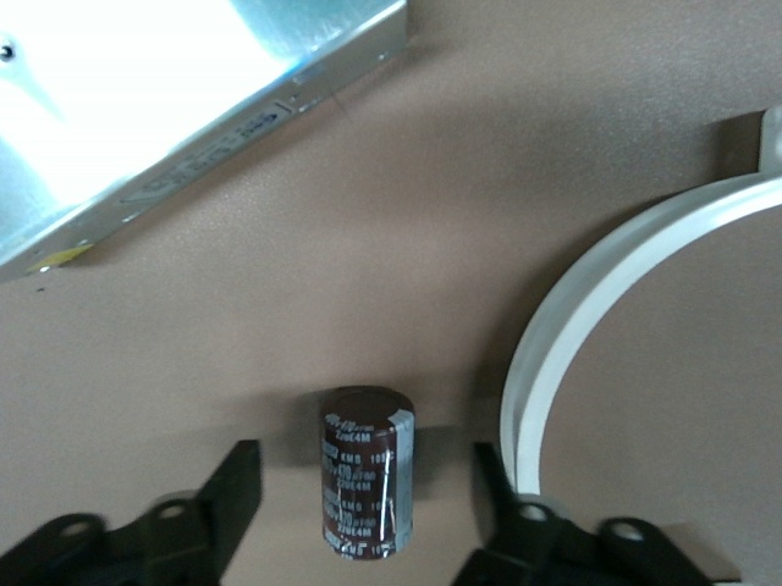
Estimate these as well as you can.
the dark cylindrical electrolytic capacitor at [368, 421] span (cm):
5.2
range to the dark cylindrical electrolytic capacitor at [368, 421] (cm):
13.8
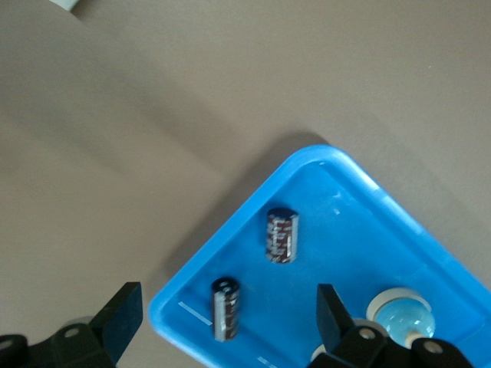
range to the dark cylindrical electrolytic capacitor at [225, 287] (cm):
30.4
